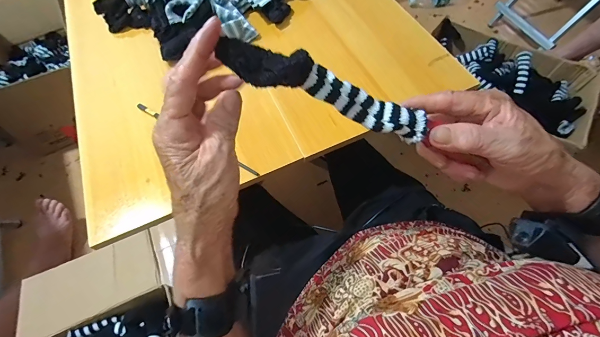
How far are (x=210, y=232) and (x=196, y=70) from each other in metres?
0.116

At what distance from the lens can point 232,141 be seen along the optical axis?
231 millimetres

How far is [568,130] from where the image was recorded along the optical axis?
0.816 meters

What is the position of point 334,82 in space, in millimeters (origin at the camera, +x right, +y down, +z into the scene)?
(26, -65, 229)

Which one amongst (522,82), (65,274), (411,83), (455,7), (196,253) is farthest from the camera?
(455,7)

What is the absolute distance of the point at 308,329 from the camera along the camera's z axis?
0.313 meters

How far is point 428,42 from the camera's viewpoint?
514 millimetres

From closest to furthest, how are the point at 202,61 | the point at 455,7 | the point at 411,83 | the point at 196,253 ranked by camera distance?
the point at 202,61
the point at 196,253
the point at 411,83
the point at 455,7

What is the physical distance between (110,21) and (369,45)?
1.616 ft

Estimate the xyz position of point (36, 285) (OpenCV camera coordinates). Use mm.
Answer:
(-539, 239, 624)

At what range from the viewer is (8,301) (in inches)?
26.23

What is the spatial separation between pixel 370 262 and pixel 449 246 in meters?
0.081

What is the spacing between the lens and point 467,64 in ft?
2.866

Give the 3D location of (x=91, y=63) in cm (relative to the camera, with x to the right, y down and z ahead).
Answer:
(-37.7, -18.9, 55.2)

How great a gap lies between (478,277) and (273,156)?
0.279m

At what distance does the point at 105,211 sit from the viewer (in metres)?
0.418

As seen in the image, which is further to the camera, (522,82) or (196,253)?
(522,82)

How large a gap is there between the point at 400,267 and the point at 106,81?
0.547 metres

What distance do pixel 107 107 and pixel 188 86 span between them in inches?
14.82

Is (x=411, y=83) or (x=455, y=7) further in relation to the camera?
(x=455, y=7)

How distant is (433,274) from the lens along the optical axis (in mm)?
277

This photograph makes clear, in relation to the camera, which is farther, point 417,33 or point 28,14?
point 28,14

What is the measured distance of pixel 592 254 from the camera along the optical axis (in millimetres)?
297
